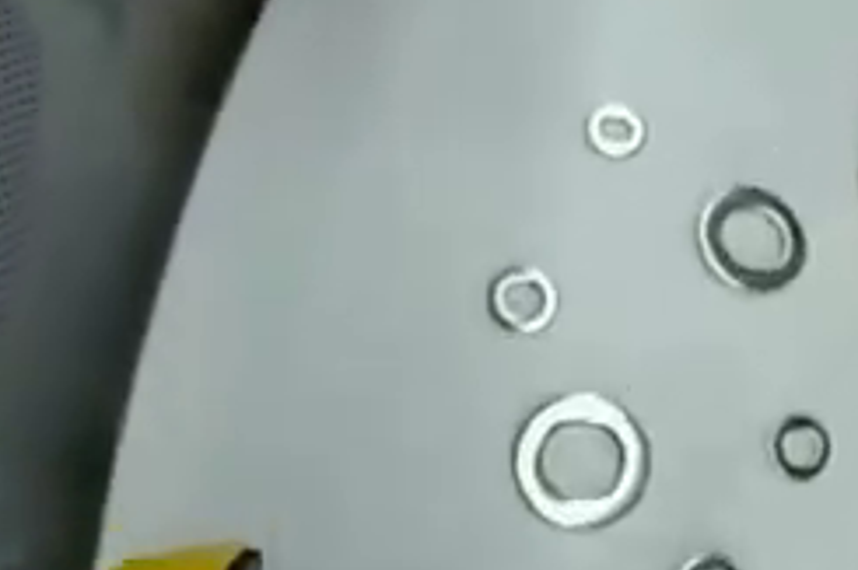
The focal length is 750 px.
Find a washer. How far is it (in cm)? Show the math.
Position in the image: (579, 407)
Edges: (516, 461), (646, 461)
Size in pixels = 646 - 516 = 130 px
Physical size: about 3.5 cm
Depth = focal length * physical size / size in pixels = 750 * 3.5 / 130 = 20.2 cm
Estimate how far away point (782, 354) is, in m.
0.21
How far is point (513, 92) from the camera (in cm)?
24.3
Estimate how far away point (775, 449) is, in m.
0.20
